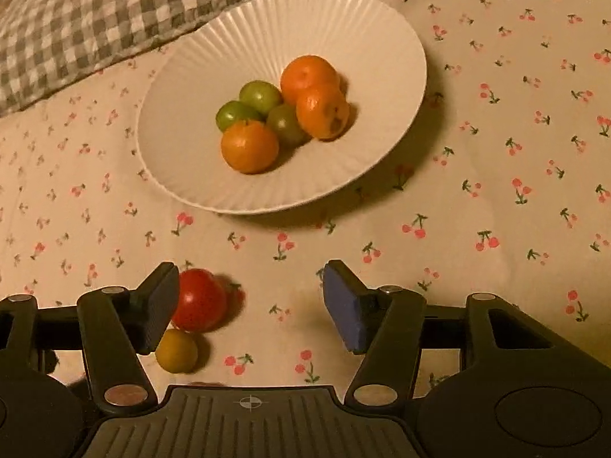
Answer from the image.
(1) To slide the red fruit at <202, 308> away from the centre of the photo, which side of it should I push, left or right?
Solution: right
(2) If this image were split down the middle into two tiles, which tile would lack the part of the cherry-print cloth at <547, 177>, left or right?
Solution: left
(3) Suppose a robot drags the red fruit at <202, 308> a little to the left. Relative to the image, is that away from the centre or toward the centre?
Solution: away from the centre
